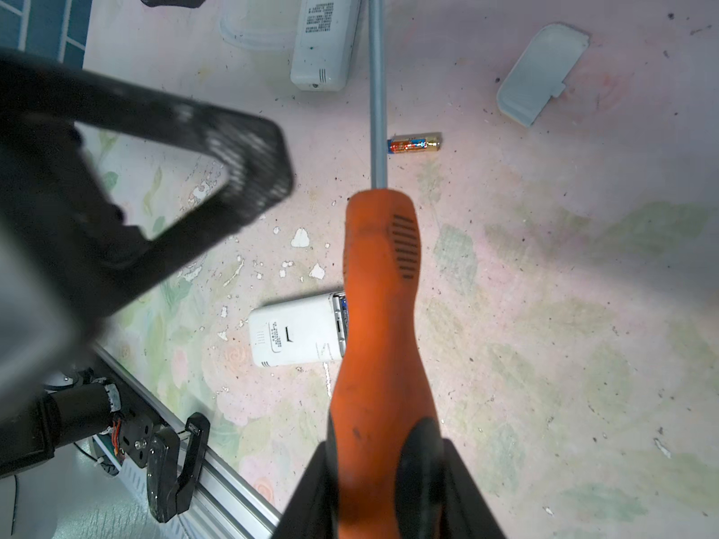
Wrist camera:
The spot at [184, 462] farther than the spot at [530, 513] by?
A) 155 mm
B) 326 mm
C) 688 mm
A
Verify: the spot at [593, 367] has smaller depth from the camera than the spot at [206, 397].
A) No
B) Yes
B
Which object, the spot at [677, 132] or the spot at [326, 352], has more distance to the camera?
A) the spot at [677, 132]
B) the spot at [326, 352]
B
What's the range from the camera to the spot at [632, 366]?
A) 29 mm
B) 53 mm
C) 172 mm
D) 95 mm
C
How much distance lies between the spot at [326, 352] and the spot at [184, 462], point to point?
A) 1435 mm
B) 235 mm
C) 786 mm
D) 430 mm
B
dist the spot at [593, 367] to the spot at [677, 132]?
A) 139 mm
B) 73 mm
A
Quick check: how far is the spot at [632, 366] from the spot at [206, 397]?
A) 399 mm
B) 711 mm
C) 1269 mm
A
